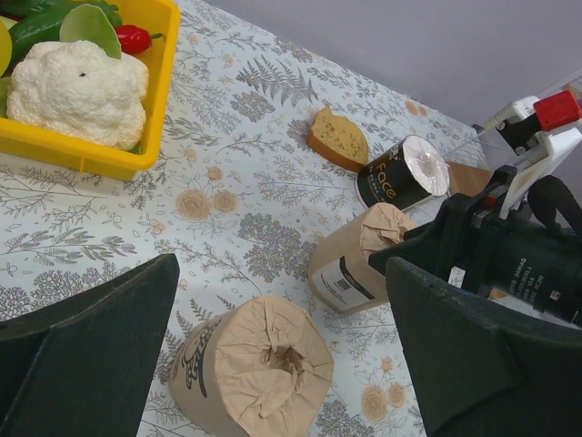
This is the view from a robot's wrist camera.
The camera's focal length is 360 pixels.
Question: What depth would a depth sensor at the camera report for the brown bread slice (m)?
Answer: Around 0.561 m.

Question: Edge to edge, how wide is the brown bread slice (m)?
Answer: 0.108 m

